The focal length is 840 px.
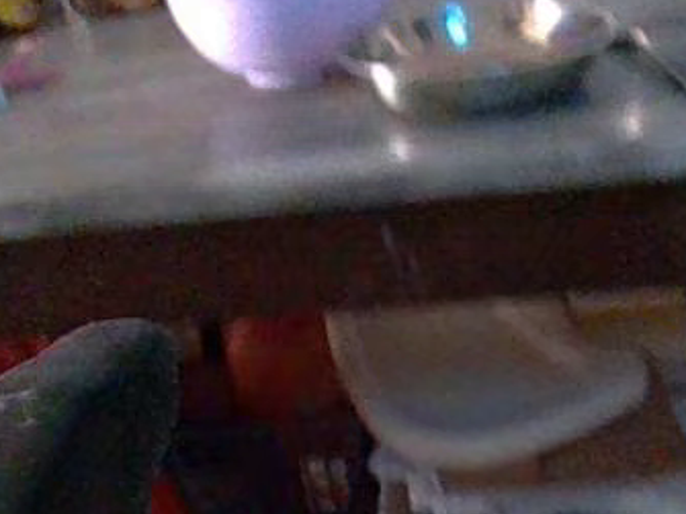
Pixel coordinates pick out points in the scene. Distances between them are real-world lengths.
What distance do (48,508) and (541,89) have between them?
338 mm

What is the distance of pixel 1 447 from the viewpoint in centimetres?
6.7

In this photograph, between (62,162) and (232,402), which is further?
(232,402)

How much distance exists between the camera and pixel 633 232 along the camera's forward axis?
1.171 ft

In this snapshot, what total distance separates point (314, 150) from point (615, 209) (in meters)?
0.138

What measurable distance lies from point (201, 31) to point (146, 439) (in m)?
0.384

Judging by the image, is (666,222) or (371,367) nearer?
(666,222)

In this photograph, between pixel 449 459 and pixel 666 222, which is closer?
pixel 666 222

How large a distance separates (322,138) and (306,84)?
7.5 cm

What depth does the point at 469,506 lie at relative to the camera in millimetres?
742

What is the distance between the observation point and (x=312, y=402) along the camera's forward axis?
3.102 ft

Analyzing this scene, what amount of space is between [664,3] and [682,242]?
0.236 metres

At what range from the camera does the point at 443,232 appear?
36.7 centimetres

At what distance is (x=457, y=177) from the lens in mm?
354

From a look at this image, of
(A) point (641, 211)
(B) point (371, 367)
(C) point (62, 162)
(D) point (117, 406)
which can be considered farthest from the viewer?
(B) point (371, 367)

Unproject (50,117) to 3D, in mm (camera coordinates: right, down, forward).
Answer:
(-170, -80, 500)

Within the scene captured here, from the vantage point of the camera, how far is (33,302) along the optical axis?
1.349 feet

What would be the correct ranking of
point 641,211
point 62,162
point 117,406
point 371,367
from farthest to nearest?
point 371,367 > point 62,162 > point 641,211 > point 117,406

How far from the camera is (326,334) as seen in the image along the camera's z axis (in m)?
0.907

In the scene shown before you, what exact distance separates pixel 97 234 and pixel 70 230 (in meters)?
0.012

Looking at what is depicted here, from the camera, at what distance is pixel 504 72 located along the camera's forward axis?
0.363 metres

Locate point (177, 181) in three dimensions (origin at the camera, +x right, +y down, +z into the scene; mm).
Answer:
(-74, -34, 383)

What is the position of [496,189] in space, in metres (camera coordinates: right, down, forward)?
(0.065, -0.028, 0.352)
